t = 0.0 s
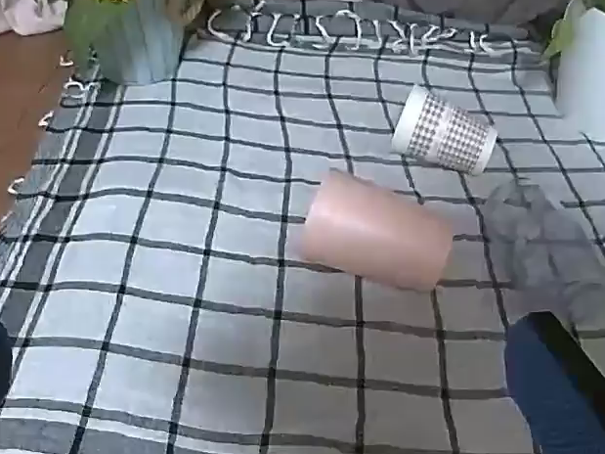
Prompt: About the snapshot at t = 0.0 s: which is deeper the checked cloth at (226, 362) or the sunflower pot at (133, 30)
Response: the sunflower pot

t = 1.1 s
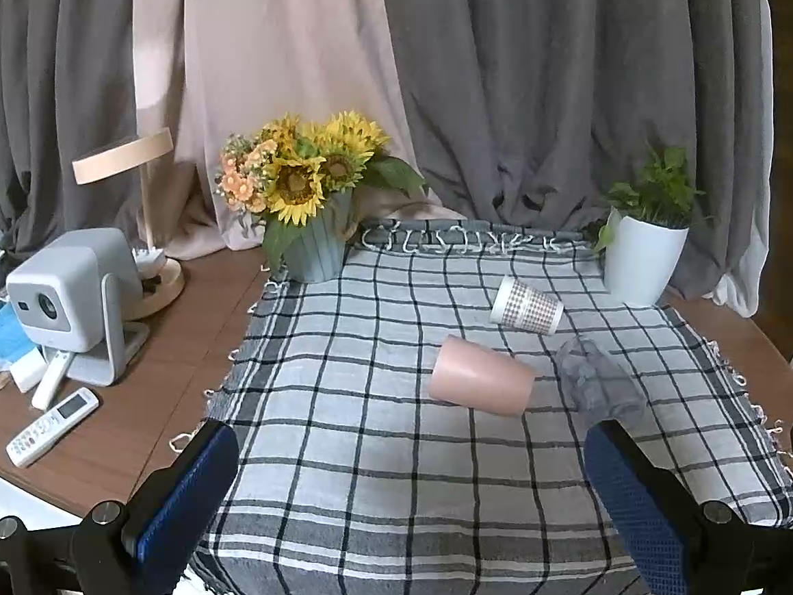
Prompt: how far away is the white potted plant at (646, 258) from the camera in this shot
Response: approximately 0.591 m

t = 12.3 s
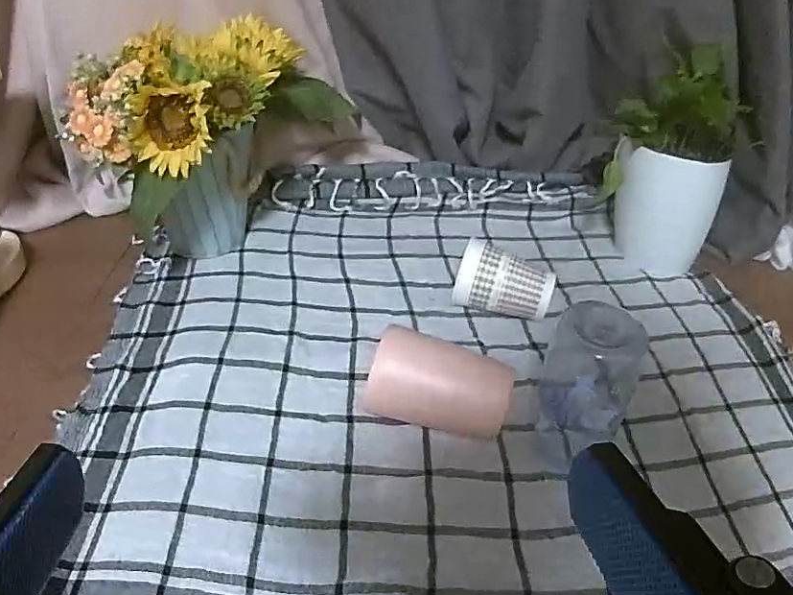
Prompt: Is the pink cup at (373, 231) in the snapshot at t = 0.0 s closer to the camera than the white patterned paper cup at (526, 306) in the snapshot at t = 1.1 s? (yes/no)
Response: yes

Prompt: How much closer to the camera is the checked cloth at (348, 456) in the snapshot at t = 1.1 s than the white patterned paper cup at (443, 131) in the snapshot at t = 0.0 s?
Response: 0.136 m

